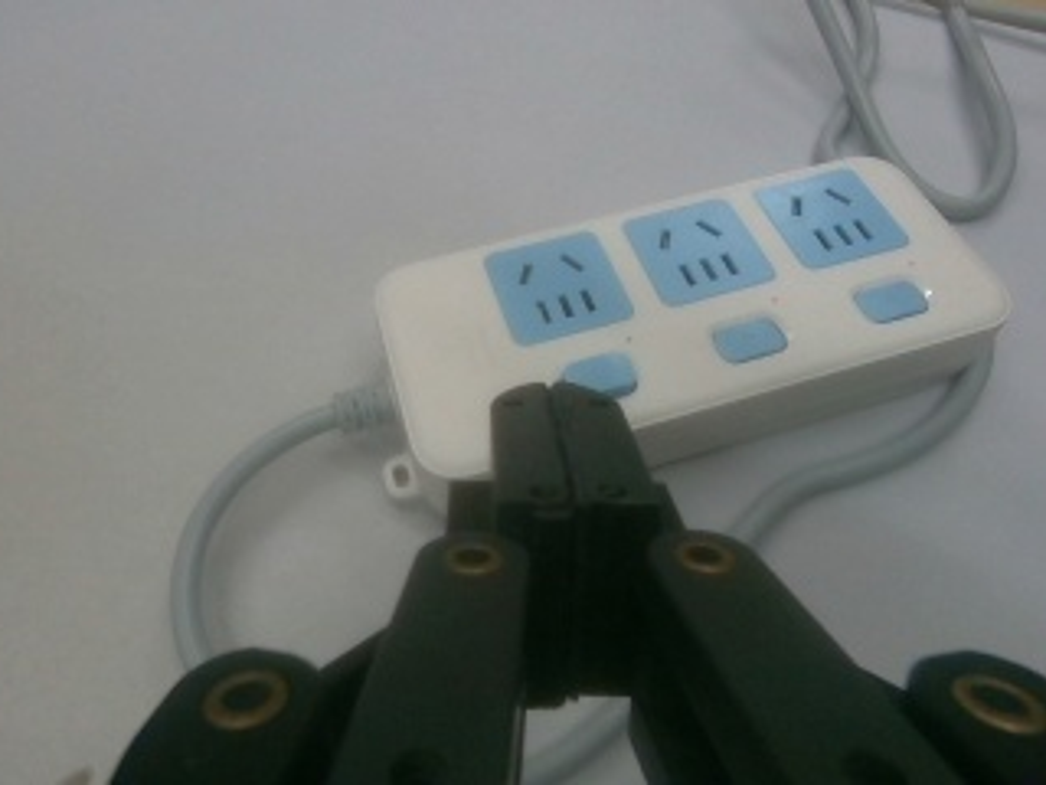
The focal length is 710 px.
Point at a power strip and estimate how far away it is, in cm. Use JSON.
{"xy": [710, 312], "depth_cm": 19.0}
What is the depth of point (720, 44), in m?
0.301
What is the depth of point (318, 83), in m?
0.299
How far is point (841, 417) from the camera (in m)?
0.203
